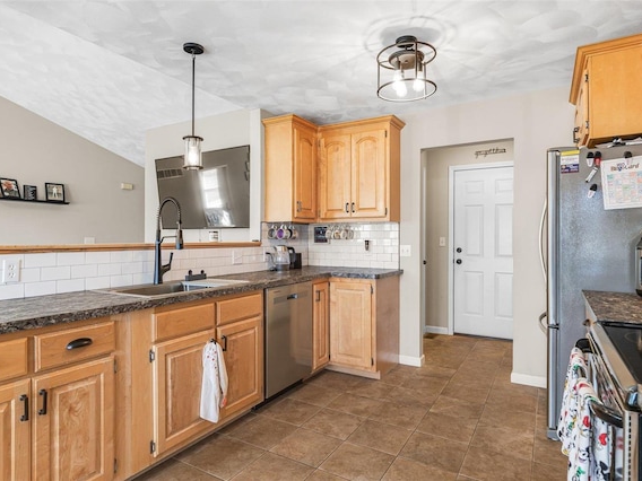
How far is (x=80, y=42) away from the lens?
3056 millimetres

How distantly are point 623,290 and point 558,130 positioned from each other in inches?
58.7

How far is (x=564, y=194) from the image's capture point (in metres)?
2.28

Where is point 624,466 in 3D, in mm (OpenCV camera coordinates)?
(691, 516, 895)

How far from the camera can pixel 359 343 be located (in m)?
3.32

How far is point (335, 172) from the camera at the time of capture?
3.77m

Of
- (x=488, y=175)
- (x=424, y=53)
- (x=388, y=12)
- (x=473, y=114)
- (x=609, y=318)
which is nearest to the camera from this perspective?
(x=609, y=318)

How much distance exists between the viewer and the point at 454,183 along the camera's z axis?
4721mm

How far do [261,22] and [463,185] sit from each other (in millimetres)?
3293

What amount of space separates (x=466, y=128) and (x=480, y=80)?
56cm

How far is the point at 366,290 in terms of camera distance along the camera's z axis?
10.8 feet

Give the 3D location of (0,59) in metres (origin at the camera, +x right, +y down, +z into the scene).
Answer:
(-3.05, -1.72, 3.63)

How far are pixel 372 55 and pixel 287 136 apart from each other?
3.96ft

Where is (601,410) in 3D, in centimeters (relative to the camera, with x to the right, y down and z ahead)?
(69, 42, 96)

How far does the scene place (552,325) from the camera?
2.33 metres

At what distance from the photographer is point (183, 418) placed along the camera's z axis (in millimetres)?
2071

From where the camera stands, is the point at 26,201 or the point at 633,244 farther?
the point at 26,201

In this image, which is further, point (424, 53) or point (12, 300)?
point (424, 53)

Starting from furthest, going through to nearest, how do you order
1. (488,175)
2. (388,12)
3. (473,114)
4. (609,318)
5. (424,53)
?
(488,175), (473,114), (424,53), (388,12), (609,318)

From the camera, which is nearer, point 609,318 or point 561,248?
point 609,318

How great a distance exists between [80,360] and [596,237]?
2.67 m

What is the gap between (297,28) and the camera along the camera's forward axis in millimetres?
2223

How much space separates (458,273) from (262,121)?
293cm
